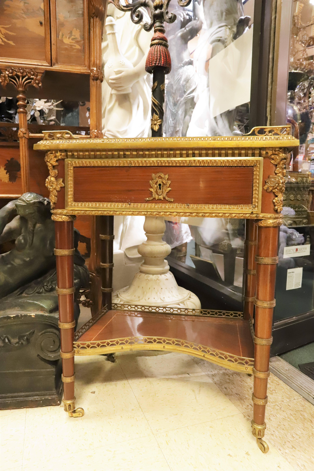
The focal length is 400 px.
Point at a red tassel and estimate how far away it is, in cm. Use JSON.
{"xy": [158, 54], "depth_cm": 104.3}
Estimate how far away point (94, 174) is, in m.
0.964
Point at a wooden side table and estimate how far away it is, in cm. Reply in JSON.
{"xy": [189, 194], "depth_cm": 93.0}
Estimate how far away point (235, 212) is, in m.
0.916
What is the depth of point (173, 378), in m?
1.233
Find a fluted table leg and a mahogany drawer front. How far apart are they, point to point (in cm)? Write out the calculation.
Fluted table leg: pixel (263, 325), depth ≈ 94.5 cm
Mahogany drawer front: pixel (164, 184), depth ≈ 93.6 cm
Gap in the image plane ≈ 40.8 cm
Depth gap = 94.5 - 93.6 = 0.9 cm
Total distance = √(gap in the image plane² + depth gap²) = √(40.8² + 0.9²) = 40.8 cm
